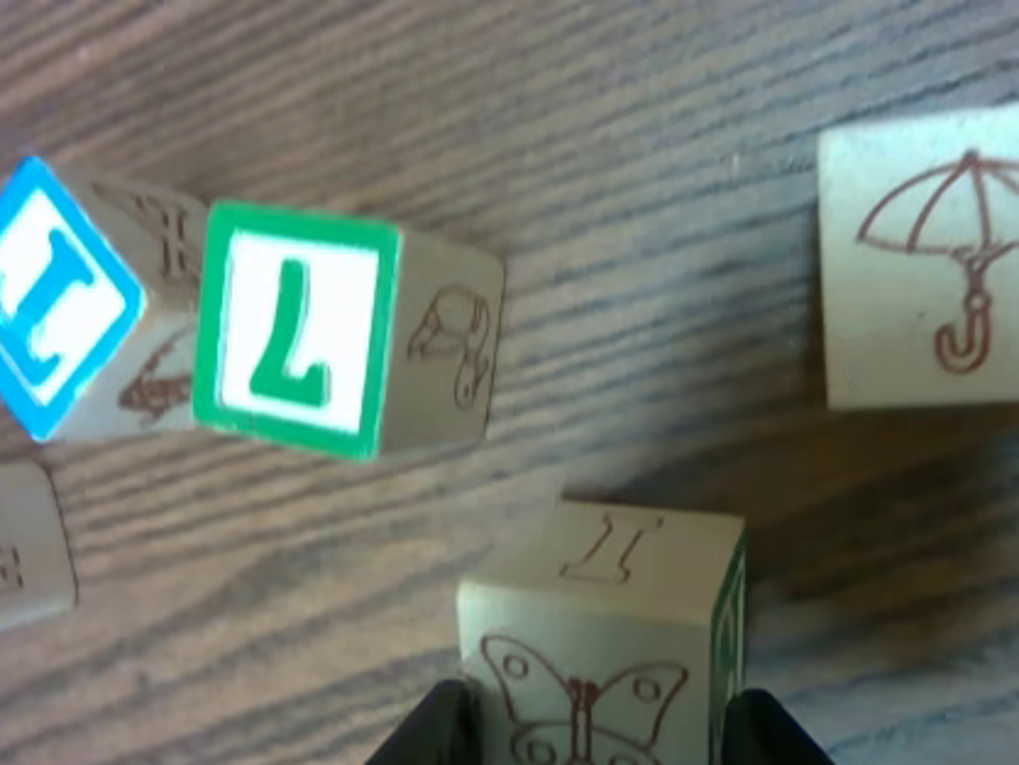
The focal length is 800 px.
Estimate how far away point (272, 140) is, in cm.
13.6
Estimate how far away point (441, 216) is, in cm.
12.8
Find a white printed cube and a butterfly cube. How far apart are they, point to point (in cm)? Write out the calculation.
White printed cube: at (978, 199), depth ≈ 7.9 cm
Butterfly cube: at (602, 607), depth ≈ 9.2 cm
Gap in the image plane ≈ 5.8 cm
Depth gap = 9.2 − 7.9 = 1.3 cm
Straight-line distance = √(gap in the image plane² + depth gap²) = √(5.8² + 1.3²) = 5.9 cm
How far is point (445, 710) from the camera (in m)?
0.084
